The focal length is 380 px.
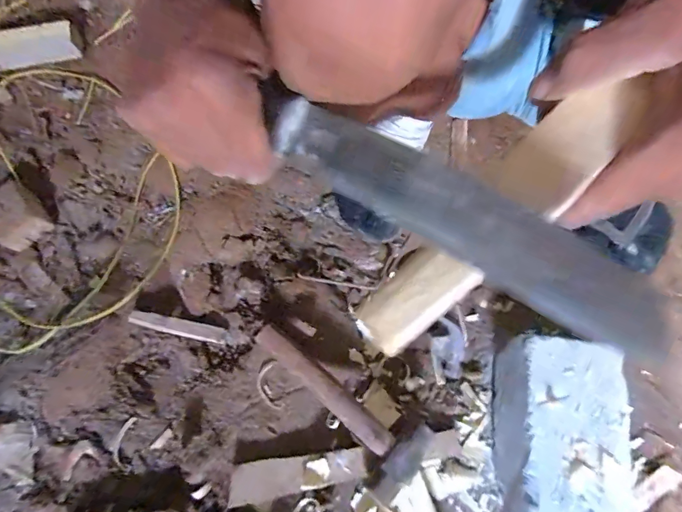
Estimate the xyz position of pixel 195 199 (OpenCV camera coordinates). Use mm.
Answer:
(-203, -79, 534)

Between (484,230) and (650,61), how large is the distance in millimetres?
95

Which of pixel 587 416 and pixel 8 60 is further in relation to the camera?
pixel 8 60

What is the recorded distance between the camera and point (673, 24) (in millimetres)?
144

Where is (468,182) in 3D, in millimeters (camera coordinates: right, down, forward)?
(51, -29, 153)

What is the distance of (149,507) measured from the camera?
0.42 metres

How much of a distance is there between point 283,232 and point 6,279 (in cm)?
37.1

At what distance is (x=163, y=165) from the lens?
0.55 m

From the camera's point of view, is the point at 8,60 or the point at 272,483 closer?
the point at 272,483

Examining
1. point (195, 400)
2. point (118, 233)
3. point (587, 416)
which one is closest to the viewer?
point (587, 416)

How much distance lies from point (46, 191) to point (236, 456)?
45.1cm

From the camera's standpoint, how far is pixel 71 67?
23.85 inches

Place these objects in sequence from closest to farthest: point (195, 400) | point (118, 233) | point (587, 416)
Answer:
point (587, 416)
point (195, 400)
point (118, 233)

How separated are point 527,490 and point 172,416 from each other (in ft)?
1.34

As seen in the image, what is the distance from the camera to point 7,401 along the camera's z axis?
469mm

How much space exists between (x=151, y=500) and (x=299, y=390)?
0.642ft

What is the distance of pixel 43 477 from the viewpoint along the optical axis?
446 mm

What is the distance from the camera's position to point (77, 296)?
48.8 centimetres

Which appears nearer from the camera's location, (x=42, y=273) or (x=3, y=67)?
(x=42, y=273)

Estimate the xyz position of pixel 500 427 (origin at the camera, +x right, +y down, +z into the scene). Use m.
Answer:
(0.197, 0.212, 0.473)

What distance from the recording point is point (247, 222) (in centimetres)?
52.5

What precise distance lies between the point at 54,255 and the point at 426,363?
0.53 m

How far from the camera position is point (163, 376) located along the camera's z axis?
0.49 meters
